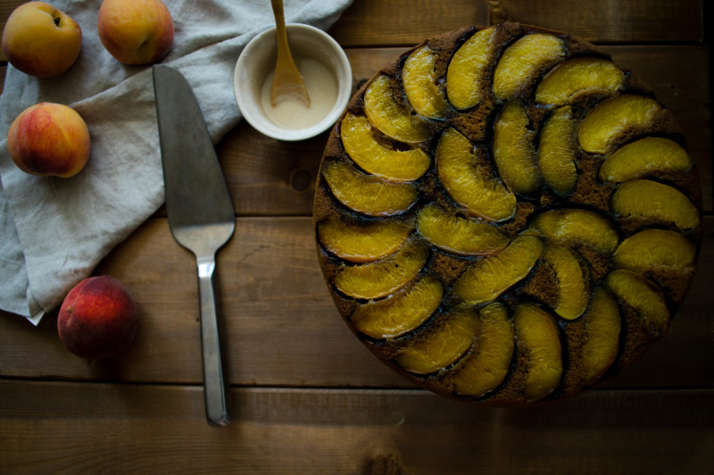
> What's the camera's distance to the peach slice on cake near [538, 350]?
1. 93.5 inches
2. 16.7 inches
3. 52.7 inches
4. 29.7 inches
2
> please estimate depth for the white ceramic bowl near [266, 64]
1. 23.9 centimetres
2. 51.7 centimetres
2
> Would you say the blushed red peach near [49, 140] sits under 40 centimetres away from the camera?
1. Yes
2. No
2
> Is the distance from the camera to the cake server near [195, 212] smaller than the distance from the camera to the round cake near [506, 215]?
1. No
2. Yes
1
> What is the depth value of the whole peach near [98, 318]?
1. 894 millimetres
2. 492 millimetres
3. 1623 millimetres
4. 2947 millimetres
2
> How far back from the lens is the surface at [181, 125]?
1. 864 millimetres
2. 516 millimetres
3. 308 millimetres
2
